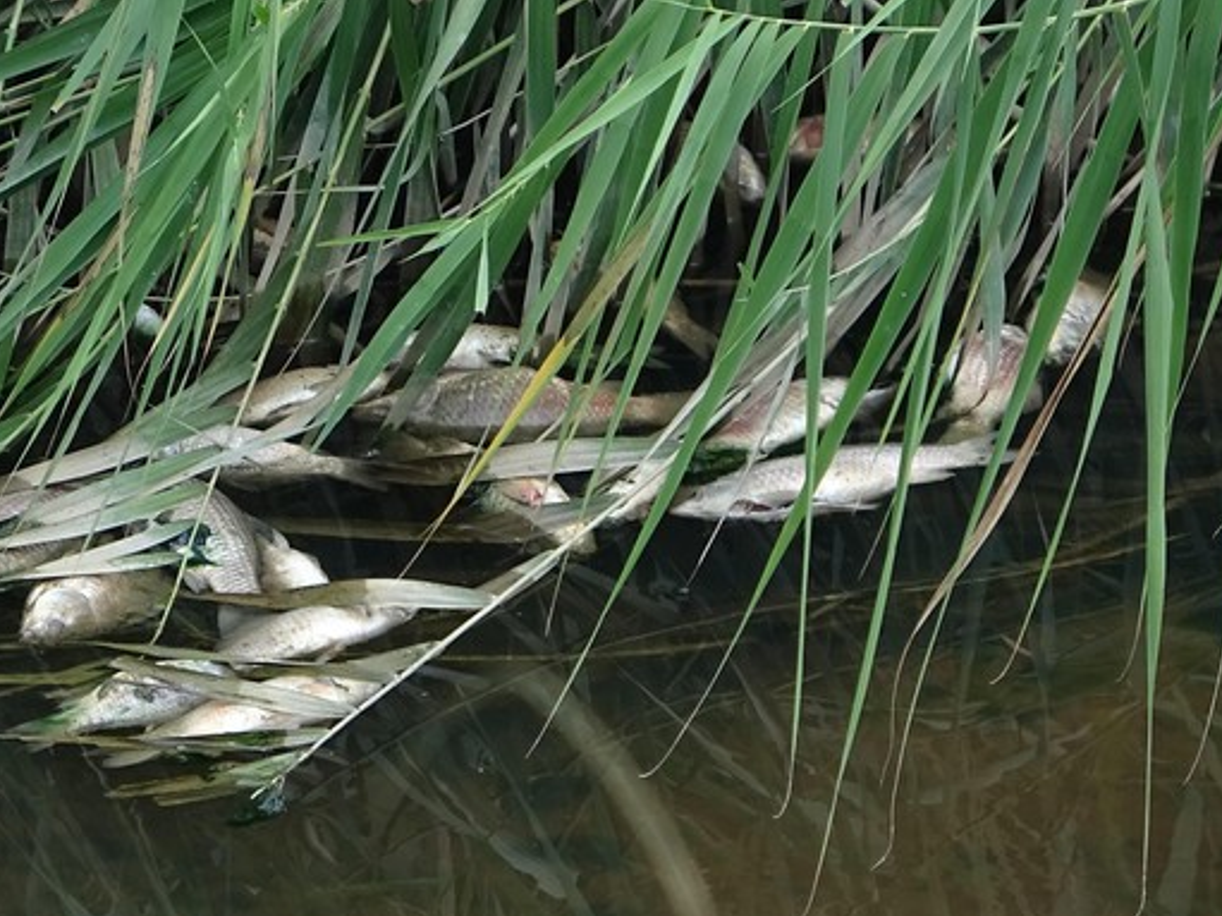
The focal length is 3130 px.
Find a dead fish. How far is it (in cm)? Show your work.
Location: (835, 484)
Edges: (670, 508), (1010, 455)
Span in the image = √((1010 − 670)² + (508 − 455)²) = 344 px
Physical span ≈ 24.0 cm
Distance from the camera = focal length × physical span ÷ span in the image = 3130 × 24.0 ÷ 344 = 218.4 cm
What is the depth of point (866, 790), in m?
1.828
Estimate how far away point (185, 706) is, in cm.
192.1
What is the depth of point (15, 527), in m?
2.075
